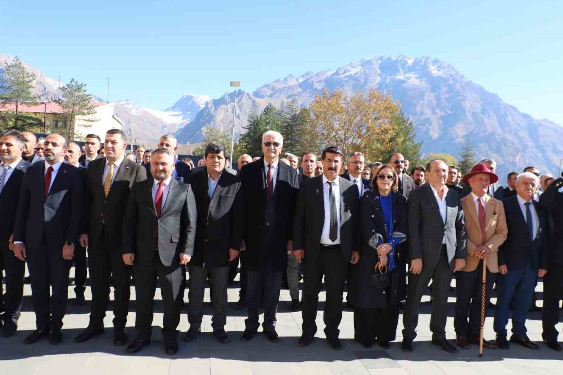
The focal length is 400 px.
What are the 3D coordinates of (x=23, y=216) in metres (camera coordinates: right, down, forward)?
(-2.80, 0.31, 4.47)

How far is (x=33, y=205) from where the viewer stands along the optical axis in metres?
4.44

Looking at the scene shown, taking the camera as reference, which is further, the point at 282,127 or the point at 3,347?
the point at 282,127

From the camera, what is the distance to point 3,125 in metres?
45.3

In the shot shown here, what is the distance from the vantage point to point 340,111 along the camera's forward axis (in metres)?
31.3

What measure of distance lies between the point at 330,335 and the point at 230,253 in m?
1.47

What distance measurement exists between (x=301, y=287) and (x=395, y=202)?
10.1 feet

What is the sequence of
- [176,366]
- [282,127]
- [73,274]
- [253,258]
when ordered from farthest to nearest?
[282,127] > [73,274] > [253,258] > [176,366]

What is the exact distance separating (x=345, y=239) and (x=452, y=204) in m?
1.29

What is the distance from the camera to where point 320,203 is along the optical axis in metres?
4.48

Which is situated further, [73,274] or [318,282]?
[73,274]

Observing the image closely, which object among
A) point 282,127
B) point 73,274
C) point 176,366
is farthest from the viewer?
point 282,127

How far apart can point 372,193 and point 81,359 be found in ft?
11.3

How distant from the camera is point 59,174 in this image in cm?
450

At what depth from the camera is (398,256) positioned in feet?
14.8

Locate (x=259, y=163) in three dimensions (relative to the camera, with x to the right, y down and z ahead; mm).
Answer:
(-255, -281, 4754)

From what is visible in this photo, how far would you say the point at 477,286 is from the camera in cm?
469

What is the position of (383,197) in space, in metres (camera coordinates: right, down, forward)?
(1.15, 0.11, 4.49)

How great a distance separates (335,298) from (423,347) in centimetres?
119

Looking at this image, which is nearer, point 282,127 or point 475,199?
point 475,199

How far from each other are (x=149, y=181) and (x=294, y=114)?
137ft

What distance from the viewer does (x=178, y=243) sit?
4.40 m

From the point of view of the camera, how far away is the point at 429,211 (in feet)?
14.5
